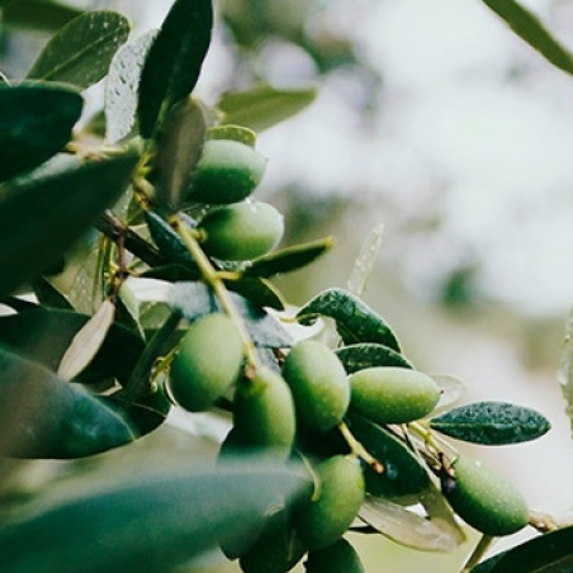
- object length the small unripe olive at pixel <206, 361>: 2.0 cm
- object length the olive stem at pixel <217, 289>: 3.5 cm
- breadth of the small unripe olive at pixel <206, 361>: 1.3 cm
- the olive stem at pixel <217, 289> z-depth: 29.2 cm
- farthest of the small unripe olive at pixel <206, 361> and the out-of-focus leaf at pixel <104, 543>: the small unripe olive
